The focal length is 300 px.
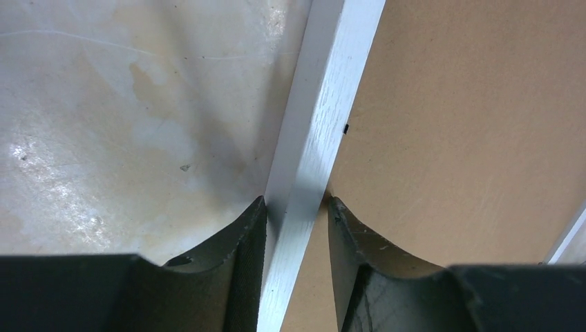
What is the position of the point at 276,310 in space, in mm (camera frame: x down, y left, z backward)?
(77, 12, -158)

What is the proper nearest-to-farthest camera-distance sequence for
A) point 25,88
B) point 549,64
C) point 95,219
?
1. point 25,88
2. point 95,219
3. point 549,64

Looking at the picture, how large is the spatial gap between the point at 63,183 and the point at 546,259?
0.409 metres

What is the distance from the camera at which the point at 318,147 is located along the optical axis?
126 millimetres

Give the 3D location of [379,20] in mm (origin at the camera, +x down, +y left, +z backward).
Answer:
(-55, -31, -112)

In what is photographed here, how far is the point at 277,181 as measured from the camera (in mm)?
141

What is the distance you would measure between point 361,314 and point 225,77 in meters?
0.099

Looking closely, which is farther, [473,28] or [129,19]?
[473,28]

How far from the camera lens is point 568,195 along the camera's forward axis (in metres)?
0.260

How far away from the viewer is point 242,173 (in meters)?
0.144

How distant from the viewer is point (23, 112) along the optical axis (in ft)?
0.330

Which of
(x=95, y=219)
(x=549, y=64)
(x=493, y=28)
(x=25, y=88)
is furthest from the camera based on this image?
(x=549, y=64)

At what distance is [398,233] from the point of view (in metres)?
0.186

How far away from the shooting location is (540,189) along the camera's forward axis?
0.778 ft

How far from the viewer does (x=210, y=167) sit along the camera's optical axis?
0.136 metres

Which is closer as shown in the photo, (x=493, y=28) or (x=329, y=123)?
(x=329, y=123)

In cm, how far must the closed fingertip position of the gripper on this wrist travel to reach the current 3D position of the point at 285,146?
3.1

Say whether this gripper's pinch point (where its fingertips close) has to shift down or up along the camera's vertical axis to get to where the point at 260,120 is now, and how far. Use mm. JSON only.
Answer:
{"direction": "up", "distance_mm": 40}

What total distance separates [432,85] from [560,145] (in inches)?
5.85

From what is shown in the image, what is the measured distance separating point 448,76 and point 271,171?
0.102 metres

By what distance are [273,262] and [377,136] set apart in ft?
0.261

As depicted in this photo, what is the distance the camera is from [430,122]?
15.9cm

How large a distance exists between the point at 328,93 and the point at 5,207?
12.9cm

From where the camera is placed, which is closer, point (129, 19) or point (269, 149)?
point (129, 19)

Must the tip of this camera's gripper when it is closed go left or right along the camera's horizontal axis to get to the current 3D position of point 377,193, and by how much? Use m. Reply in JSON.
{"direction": "right", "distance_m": 0.044}

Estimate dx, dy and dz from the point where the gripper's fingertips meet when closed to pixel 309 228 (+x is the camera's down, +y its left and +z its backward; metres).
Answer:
(0.011, -0.005, 0.006)

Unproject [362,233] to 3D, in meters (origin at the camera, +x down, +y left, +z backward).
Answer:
(0.022, -0.021, -0.097)
